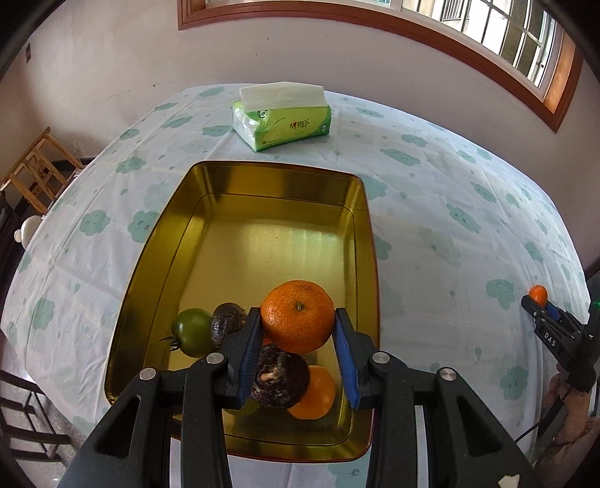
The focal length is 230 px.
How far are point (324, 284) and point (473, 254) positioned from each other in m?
0.209

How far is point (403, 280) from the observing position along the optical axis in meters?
0.212

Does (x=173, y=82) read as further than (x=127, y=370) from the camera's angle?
Yes

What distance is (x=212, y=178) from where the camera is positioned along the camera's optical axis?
0.746ft

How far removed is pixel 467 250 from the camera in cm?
24.0

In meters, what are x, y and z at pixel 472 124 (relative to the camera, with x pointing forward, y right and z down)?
(0.559, 0.634, -0.474)

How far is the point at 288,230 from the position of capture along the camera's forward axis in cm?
23.2

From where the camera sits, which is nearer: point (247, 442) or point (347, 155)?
point (247, 442)

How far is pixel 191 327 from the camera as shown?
0.142 metres

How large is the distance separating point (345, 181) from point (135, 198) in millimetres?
267

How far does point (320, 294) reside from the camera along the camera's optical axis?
11.1cm

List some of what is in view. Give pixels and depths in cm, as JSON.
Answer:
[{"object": "counter", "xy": [450, 210], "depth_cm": 27.8}, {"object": "green tomato", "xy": [193, 332], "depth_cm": 14.1}, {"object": "green tissue pack", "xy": [281, 122], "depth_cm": 28.3}, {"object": "mandarin", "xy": [297, 316], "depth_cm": 10.2}, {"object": "gold tin", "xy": [263, 188], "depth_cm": 23.9}]

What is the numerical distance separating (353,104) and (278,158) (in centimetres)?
30.9

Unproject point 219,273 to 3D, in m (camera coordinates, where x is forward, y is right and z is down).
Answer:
(0.201, -0.072, 0.016)

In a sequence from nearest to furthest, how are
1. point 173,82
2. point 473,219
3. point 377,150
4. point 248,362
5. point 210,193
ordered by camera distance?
point 248,362, point 210,193, point 473,219, point 377,150, point 173,82

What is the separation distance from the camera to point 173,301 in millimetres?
182

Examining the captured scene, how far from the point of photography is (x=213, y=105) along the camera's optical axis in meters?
0.406

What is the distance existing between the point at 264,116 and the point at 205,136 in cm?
12.2
